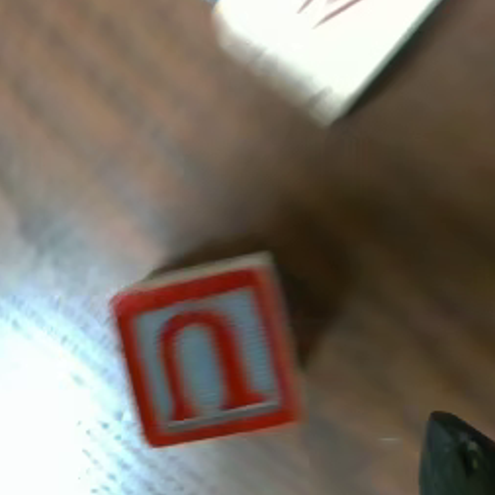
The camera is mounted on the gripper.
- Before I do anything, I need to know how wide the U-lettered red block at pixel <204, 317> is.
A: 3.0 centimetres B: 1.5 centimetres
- A
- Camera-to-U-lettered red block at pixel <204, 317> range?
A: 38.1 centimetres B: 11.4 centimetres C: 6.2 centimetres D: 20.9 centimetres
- B
